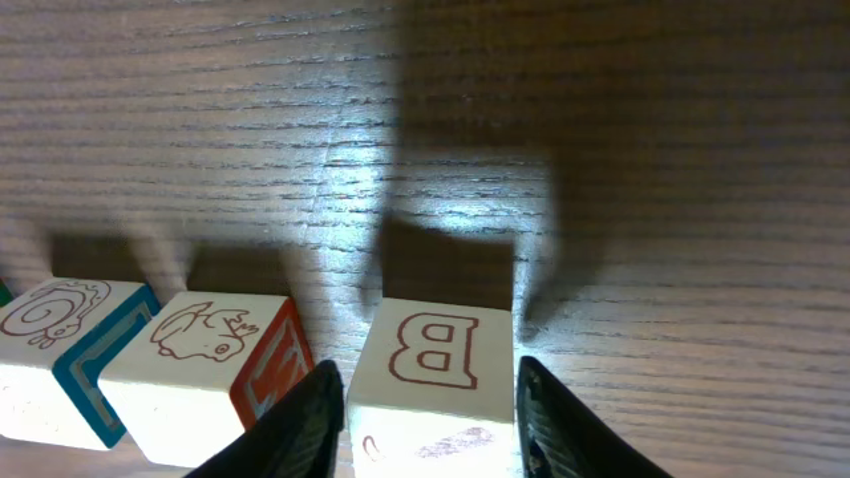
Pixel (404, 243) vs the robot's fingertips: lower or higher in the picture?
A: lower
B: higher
B
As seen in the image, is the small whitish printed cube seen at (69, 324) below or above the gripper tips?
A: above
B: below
A
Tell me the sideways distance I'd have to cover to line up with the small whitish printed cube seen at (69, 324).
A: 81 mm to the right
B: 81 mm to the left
B
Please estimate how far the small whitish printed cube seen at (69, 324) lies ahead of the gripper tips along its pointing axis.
8 mm
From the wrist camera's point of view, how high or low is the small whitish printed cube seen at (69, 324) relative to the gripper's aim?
12 mm up
